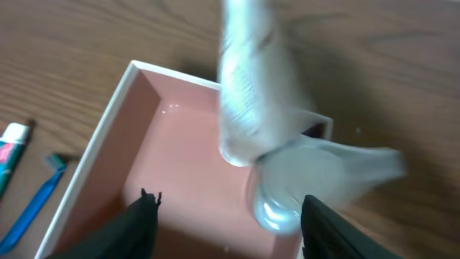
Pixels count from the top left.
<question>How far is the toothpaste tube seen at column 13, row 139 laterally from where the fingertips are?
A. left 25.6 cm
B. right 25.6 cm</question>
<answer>A.</answer>
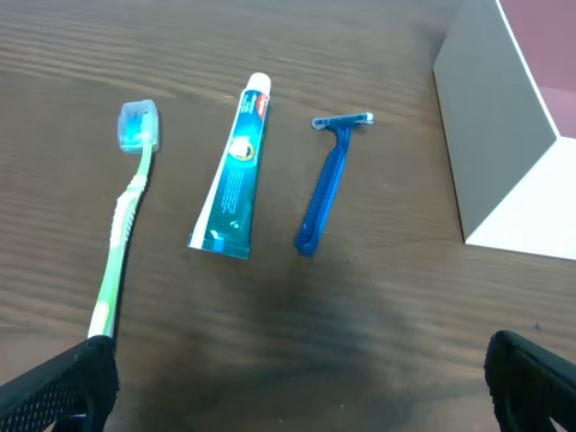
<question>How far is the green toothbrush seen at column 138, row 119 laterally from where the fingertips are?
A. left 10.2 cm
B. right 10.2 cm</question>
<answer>A.</answer>
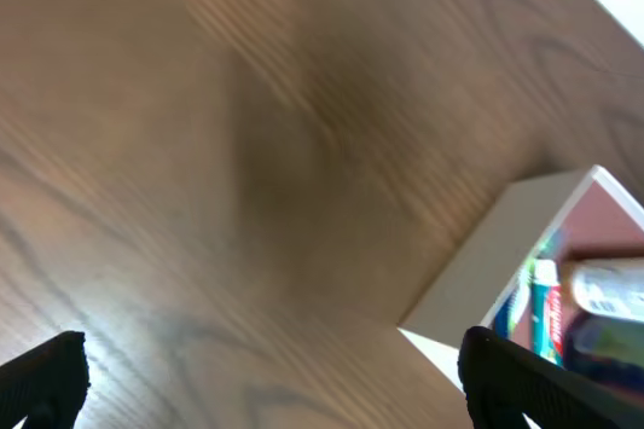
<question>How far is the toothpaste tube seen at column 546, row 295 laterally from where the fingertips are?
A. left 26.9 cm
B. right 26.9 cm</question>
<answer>B.</answer>
